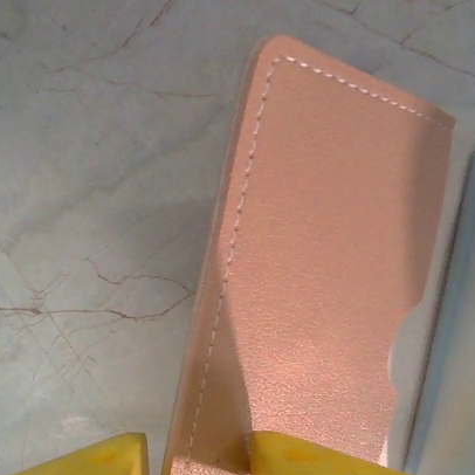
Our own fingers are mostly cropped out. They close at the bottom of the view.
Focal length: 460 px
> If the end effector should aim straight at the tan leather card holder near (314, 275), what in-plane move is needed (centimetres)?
right 2.7cm / up 2.6cm
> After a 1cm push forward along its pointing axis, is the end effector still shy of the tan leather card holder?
yes
